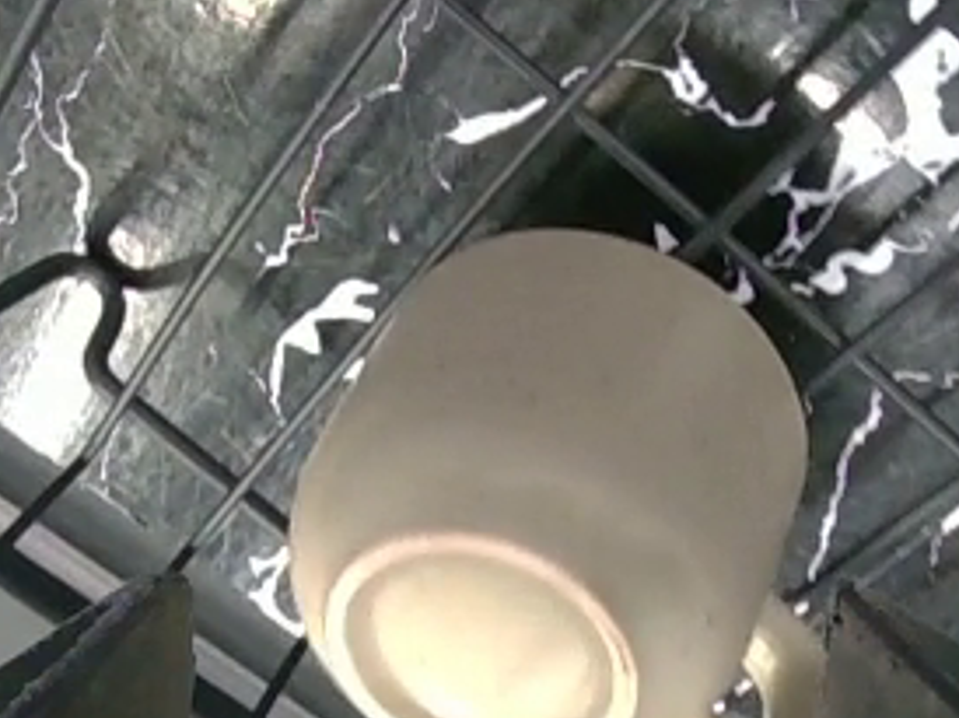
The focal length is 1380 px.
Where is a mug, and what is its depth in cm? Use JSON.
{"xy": [544, 506], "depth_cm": 15.6}
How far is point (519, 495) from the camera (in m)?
0.156
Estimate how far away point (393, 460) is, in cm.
16.2
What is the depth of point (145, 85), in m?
0.230
